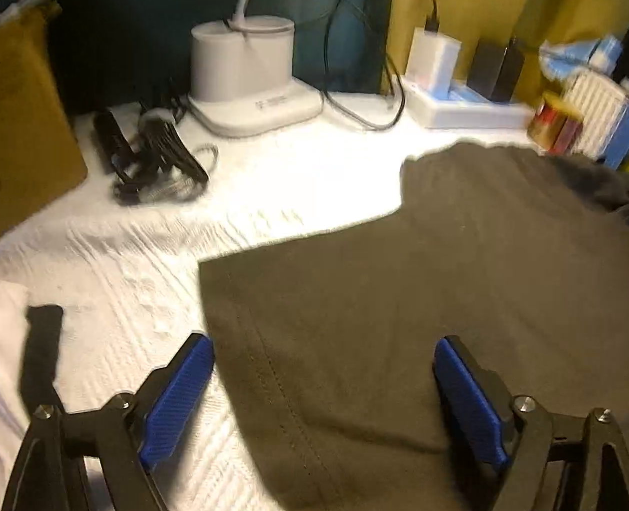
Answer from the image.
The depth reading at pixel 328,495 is 8.3cm.
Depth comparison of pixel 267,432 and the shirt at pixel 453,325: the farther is the shirt at pixel 453,325.
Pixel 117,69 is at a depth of 19.5cm.
